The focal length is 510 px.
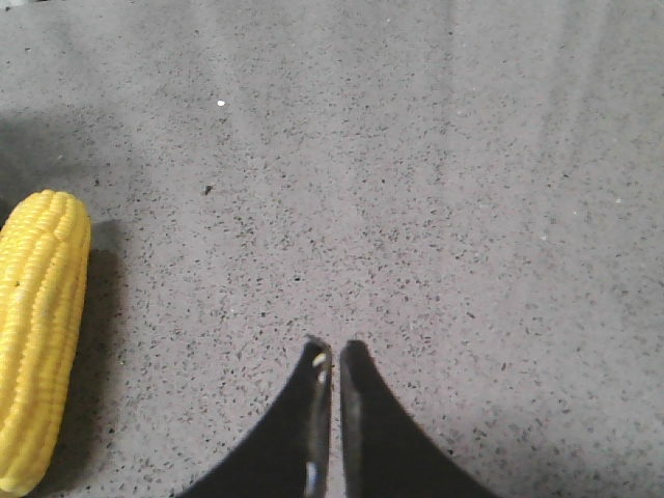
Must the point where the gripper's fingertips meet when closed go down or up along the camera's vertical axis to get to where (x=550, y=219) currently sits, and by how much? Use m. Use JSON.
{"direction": "up", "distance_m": 0.042}

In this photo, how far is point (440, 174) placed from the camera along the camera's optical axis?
32.3 centimetres

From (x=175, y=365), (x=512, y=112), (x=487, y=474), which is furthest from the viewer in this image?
(x=512, y=112)

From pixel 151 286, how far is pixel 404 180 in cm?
16.4

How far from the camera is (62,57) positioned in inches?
19.13

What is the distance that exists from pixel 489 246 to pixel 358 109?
15.7 centimetres

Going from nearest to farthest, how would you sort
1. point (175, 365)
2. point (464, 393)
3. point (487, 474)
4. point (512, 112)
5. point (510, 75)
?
point (487, 474), point (464, 393), point (175, 365), point (512, 112), point (510, 75)

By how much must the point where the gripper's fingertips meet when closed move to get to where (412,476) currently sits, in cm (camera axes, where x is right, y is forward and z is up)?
(0.9, -5.2, 0.1)

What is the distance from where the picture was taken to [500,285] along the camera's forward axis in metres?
0.26

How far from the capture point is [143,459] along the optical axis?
0.730 feet

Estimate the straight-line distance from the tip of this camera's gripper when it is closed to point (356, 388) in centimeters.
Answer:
2.8

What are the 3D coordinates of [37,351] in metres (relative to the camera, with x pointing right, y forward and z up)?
(-0.126, 0.217, -0.048)

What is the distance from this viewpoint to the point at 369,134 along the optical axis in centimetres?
35.8

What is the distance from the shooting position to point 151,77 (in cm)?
44.4

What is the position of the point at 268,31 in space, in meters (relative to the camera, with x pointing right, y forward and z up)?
(-0.063, 0.478, 0.193)

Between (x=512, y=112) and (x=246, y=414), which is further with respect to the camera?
(x=512, y=112)

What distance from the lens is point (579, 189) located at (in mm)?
301

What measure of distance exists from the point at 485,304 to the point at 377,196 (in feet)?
0.32

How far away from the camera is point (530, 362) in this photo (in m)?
0.23

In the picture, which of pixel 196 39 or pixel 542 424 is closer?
pixel 542 424

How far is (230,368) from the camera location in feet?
0.81

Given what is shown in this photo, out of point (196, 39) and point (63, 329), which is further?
point (196, 39)

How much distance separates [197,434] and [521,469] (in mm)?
137

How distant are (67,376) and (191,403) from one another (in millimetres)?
57

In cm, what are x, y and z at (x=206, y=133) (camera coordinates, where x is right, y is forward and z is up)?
(-9.6, 37.9, 7.8)

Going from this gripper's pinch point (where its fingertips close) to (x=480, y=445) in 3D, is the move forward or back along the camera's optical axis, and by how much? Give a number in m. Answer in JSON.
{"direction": "forward", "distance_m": 0.094}

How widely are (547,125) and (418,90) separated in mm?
97
